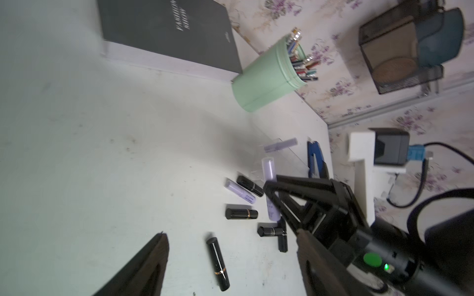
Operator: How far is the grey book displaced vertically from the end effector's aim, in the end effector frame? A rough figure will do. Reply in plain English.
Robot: 0.12 meters up in the wrist view.
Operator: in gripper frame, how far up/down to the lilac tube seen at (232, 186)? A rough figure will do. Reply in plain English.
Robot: Go 0.14 meters down.
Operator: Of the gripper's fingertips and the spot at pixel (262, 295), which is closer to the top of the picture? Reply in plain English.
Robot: The gripper's fingertips are closer to the top edge than the spot at pixel (262, 295).
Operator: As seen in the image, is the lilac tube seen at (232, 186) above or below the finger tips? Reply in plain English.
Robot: The lilac tube seen at (232, 186) appears above the finger tips in the image.
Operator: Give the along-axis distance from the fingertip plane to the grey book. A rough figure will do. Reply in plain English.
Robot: The grey book: 0.28 meters.
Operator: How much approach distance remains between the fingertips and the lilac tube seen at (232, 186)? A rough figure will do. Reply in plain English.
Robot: About 0.21 meters.
